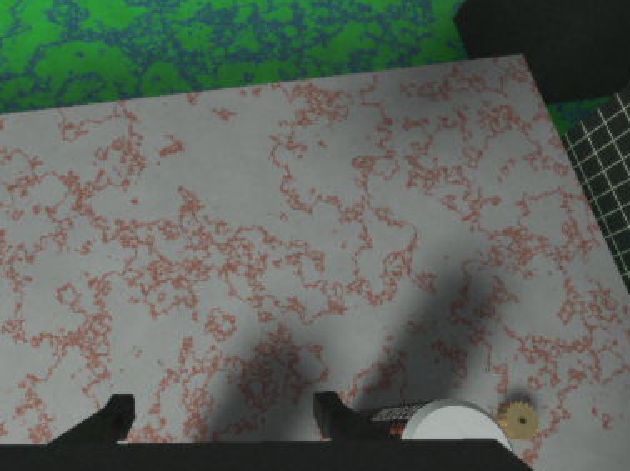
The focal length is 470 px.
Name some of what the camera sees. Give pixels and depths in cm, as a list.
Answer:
- gear (519, 420): 39.0 cm

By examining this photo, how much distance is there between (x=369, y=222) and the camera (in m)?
0.44

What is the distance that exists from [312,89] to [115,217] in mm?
230

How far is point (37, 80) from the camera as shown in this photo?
1.10m

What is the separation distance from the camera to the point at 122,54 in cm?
119.5

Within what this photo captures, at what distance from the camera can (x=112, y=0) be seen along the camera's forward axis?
125.3 cm

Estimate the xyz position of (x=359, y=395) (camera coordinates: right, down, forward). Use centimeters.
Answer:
(3.5, 13.1, 37.5)

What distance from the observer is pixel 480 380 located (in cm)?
40.8

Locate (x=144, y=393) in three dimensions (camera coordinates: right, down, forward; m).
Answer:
(-0.131, 0.122, 0.329)

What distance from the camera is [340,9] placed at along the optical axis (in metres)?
1.43

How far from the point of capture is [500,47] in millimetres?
1354

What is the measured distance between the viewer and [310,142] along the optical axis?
1.512 ft
